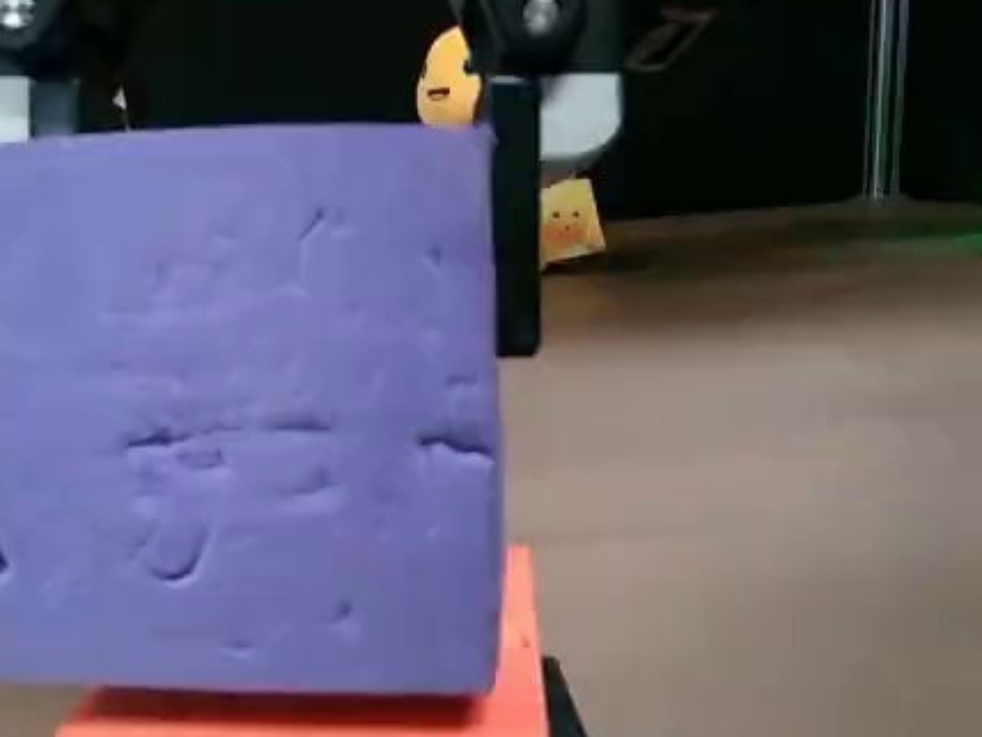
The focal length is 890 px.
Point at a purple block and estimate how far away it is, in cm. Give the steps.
Pixel: (228, 331)
Endpoints: (221, 128), (240, 690)
Apparent span = √((240 - 221)² + (690 - 128)²) = 562 px
Physical span ≈ 5.9 cm
Depth = focal length × physical span / apparent span = 890 × 5.9 / 562 = 9.3 cm
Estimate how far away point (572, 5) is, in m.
0.13
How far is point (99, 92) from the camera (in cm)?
14.2
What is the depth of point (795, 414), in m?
0.39
